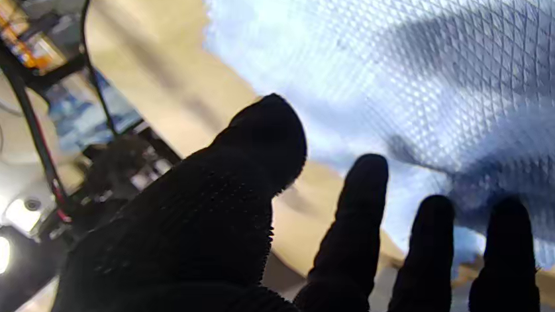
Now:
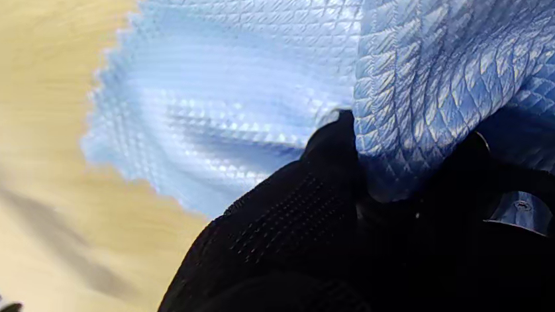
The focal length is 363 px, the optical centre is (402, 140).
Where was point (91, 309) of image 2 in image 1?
[285, 216]
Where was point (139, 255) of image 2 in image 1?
[312, 179]
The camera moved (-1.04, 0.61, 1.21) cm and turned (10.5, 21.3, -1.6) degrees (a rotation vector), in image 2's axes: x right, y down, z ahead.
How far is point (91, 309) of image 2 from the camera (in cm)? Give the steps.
Match in image 1: (285, 216)
Lens distortion: too large to triangulate
Estimated depth ≈ 41.2 cm
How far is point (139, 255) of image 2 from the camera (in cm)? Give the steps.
Match in image 1: (312, 179)
Lens distortion: small
With the camera's turn undone = (312, 179) rotated by (-10.5, -21.3, 1.6) degrees = (135, 259)
Disparity in x = 135 - 139 = -4 px, too small to triangulate
Estimated depth ≈ 26.2 cm
